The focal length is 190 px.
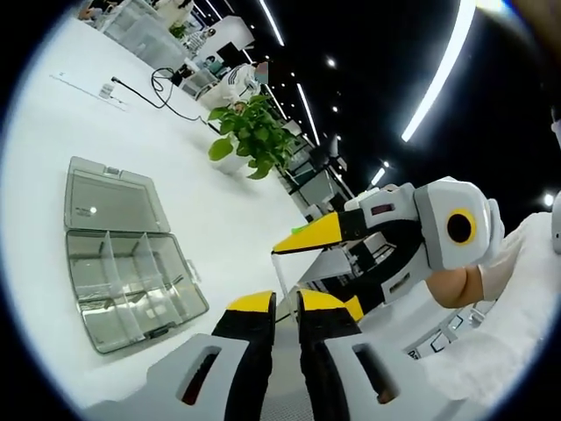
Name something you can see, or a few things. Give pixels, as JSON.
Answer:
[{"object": "open plastic box", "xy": [113, 202]}]

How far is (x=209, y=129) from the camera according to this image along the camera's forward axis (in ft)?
2.824

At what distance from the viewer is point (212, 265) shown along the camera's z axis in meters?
0.328

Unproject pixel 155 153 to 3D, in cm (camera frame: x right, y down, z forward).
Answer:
(-31.0, -13.3, 34.8)

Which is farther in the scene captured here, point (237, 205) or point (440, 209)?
point (237, 205)

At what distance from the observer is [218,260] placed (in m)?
0.352

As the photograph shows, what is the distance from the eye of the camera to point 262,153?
62.8cm

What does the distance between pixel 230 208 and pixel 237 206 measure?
60 mm

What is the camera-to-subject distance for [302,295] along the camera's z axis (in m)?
0.099

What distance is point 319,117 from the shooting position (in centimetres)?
503.2

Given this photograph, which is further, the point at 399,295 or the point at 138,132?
the point at 138,132

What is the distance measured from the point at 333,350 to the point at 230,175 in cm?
75.3

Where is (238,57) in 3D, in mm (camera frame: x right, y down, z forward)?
(-973, -3202, 2813)

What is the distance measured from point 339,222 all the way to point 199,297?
195 millimetres

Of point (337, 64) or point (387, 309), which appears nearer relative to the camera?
point (387, 309)

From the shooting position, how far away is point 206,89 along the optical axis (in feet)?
8.054

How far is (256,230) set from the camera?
2.064 feet

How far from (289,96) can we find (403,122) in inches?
150.67
